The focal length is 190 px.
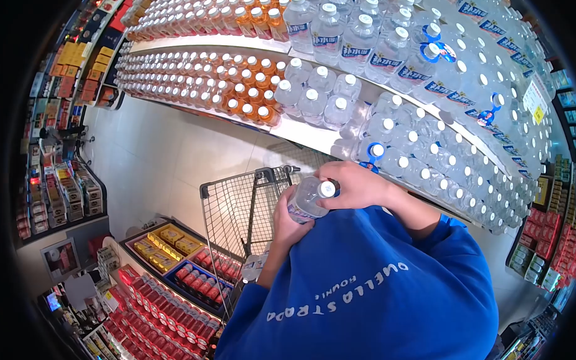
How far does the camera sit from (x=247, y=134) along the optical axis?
1.517 metres

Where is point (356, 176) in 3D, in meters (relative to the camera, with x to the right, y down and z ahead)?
(0.116, -0.007, 0.314)

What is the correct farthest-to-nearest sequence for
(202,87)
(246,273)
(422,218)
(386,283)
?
(246,273), (202,87), (422,218), (386,283)

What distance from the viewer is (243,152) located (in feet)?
5.153

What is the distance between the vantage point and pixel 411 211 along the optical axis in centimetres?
29.0

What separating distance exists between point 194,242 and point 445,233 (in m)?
1.813

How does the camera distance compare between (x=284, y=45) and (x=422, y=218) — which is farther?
(x=284, y=45)

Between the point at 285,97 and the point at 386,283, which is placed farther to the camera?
the point at 285,97

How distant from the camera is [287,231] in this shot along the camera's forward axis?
45.9 centimetres

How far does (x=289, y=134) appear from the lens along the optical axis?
717 mm

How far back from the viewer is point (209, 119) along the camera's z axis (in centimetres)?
159.5

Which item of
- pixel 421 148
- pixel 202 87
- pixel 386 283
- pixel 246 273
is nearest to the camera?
pixel 386 283

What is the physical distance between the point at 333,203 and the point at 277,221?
0.179m

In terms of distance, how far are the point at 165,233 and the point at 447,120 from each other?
207.7cm

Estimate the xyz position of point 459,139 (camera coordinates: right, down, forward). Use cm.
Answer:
(51.9, -13.5, 39.8)

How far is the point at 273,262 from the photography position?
0.458 meters

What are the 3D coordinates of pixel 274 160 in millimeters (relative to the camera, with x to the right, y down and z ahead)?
(-107, -156, 1545)

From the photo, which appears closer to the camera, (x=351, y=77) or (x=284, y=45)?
(x=351, y=77)

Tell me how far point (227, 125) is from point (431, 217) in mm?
1589

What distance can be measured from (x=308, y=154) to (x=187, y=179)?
1.148 meters

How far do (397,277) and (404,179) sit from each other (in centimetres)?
41.7

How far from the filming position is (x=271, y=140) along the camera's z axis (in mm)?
1487

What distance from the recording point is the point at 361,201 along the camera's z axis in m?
0.311
